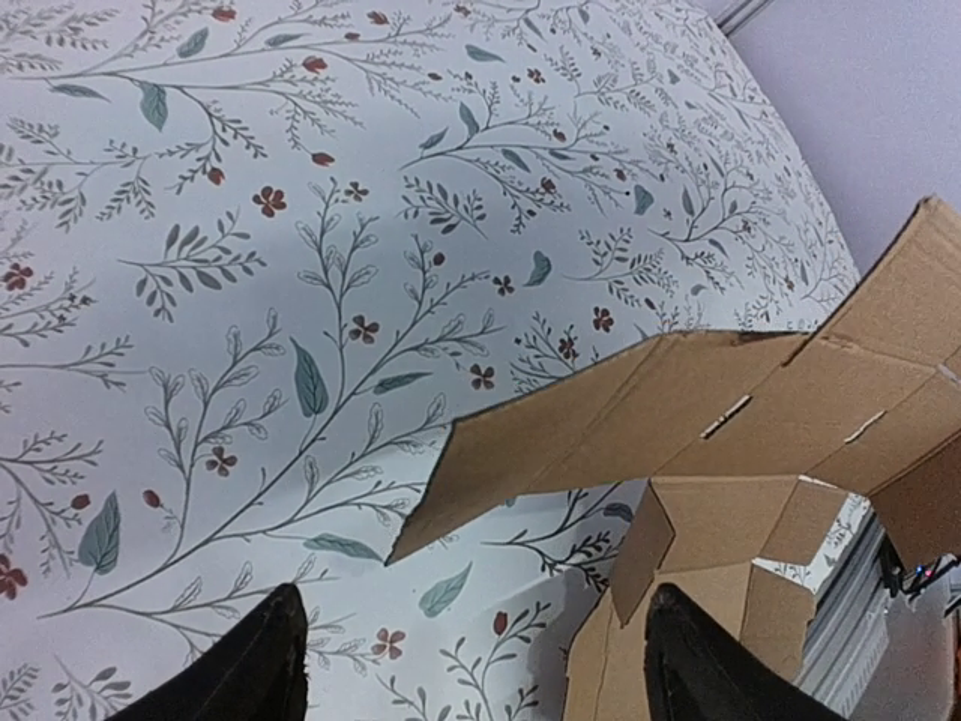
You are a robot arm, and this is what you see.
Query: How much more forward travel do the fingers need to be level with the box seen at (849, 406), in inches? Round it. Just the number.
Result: 3
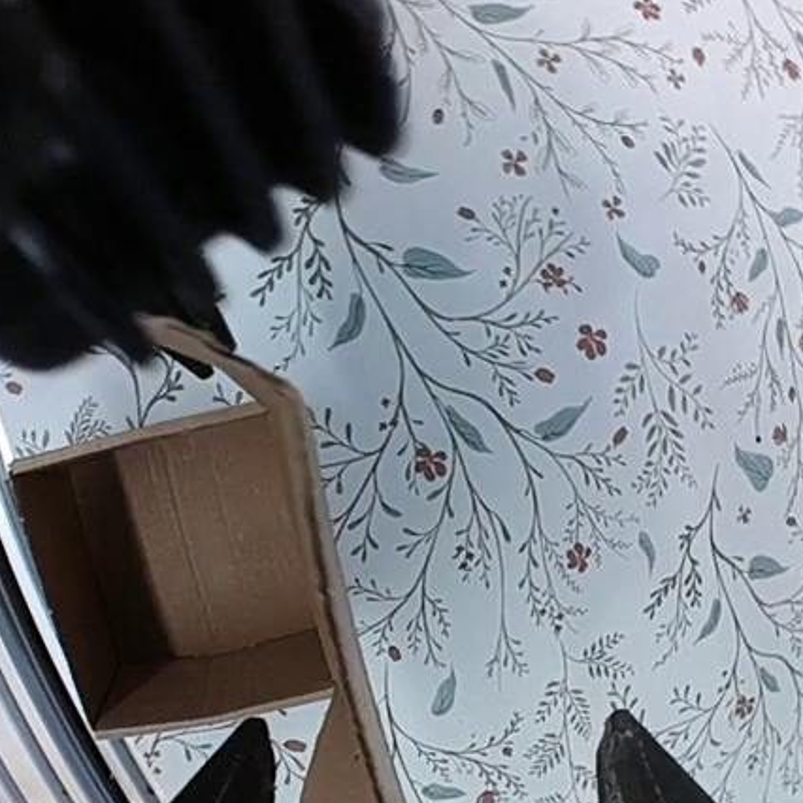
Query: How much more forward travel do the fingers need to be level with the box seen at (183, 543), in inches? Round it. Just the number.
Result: 6
